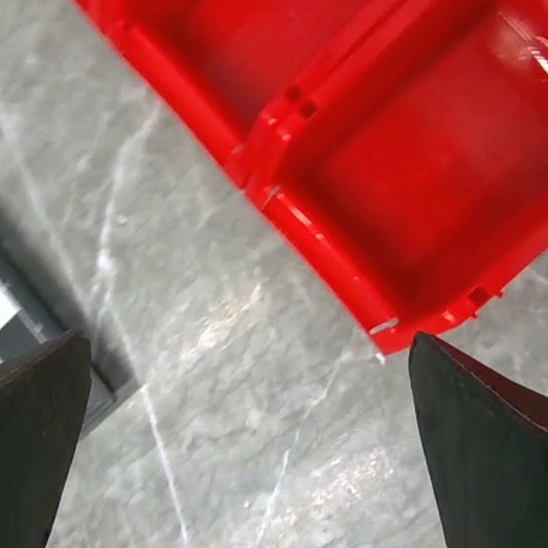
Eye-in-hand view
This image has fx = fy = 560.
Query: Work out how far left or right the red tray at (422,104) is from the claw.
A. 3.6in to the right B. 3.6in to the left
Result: A
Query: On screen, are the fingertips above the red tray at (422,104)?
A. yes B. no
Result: B
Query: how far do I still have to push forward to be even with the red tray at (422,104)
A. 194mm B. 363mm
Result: A
